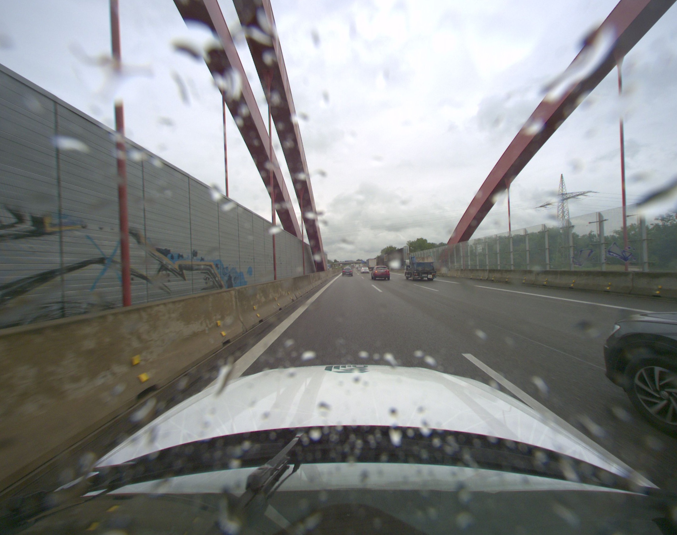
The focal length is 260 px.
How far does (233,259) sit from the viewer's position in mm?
12172

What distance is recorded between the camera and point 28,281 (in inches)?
170

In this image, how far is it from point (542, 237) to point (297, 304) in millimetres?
17979

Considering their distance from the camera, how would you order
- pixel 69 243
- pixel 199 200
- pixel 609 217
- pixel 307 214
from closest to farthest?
pixel 69 243, pixel 199 200, pixel 609 217, pixel 307 214

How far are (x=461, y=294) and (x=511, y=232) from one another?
1487cm

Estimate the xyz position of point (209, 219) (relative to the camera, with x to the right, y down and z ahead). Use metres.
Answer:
(-4.91, -1.81, 10.10)

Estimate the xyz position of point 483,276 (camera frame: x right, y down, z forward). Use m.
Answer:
(13.58, 0.81, 24.56)

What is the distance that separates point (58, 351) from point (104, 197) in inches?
190

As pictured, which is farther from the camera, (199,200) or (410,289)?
(410,289)

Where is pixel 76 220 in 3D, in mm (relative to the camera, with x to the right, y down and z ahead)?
(-5052, -885, 5152)

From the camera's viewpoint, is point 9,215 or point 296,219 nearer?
point 9,215

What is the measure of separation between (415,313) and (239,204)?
971 centimetres

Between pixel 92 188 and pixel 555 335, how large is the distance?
33.1ft

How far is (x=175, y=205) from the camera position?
8.11m

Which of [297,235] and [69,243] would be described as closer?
[69,243]

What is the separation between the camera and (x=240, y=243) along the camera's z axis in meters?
12.9

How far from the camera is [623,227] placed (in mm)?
12904

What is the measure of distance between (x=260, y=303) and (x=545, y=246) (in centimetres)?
1981

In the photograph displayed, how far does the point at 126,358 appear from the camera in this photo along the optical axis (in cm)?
300

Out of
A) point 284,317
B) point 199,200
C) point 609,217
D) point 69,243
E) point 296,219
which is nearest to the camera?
point 69,243

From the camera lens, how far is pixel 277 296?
936 centimetres

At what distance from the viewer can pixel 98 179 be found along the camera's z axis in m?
5.63

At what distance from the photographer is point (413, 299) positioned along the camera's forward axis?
1169cm
